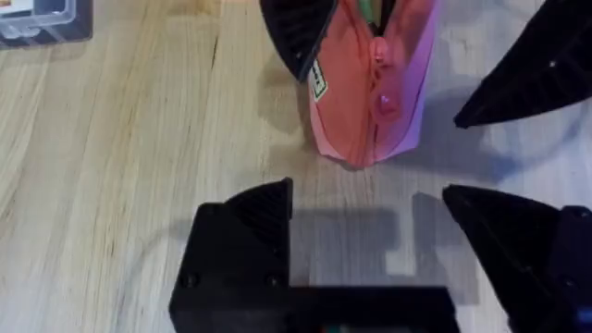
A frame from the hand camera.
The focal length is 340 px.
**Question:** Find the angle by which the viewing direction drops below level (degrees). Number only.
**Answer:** 76

